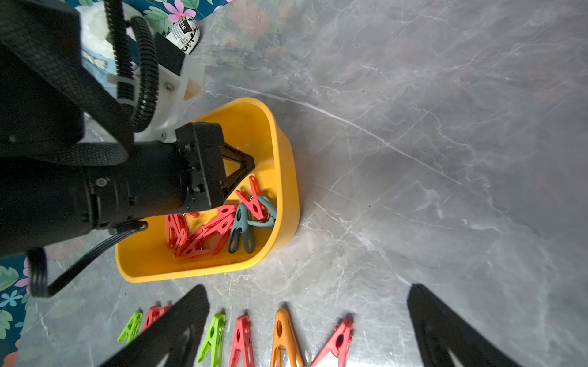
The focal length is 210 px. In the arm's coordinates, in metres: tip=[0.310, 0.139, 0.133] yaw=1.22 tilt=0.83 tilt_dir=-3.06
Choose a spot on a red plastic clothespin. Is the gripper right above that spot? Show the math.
Red plastic clothespin: at (242, 347)
Spot straight below the gripper: (355, 267)
Error right in the picture ≈ -0.123 m
Error up in the picture ≈ -0.082 m
Picture right, in the arm's axes = (cos(yaw), sin(yaw)) = (cos(1.22), sin(1.22)) = (0.344, 0.939)
Picture up, in the arm's axes = (-sin(yaw), cos(yaw)) = (-0.939, 0.344)
Move = error right × picture right + error up × picture up = -0.123 × (0.344, 0.939) + (-0.082) × (-0.939, 0.344) = (0.035, -0.144) m
New position = tip + move = (0.310, 0.139) + (0.035, -0.144) = (0.345, -0.005) m
Length of the move = √(0.035² + (-0.144)²) = 0.148 m
Lined up (within 0.02 m)? 0.148 ≥ 0.02, so no
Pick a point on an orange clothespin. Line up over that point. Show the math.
Orange clothespin: at (284, 339)
Spot straight below the gripper: (355, 267)
Error right in the picture ≈ -0.070 m
Error up in the picture ≈ -0.066 m
Picture right, in the arm's axes = (cos(yaw), sin(yaw)) = (cos(1.22), sin(1.22)) = (0.344, 0.939)
Picture up, in the arm's axes = (-sin(yaw), cos(yaw)) = (-0.939, 0.344)
Move = error right × picture right + error up × picture up = -0.070 × (0.344, 0.939) + (-0.066) × (-0.939, 0.344) = (0.038, -0.088) m
New position = tip + move = (0.310, 0.139) + (0.038, -0.088) = (0.348, 0.051) m
Length of the move = √(0.038² + (-0.088)²) = 0.096 m
Lined up before moving (within 0.02 m)? 0.096 ≥ 0.02, so no
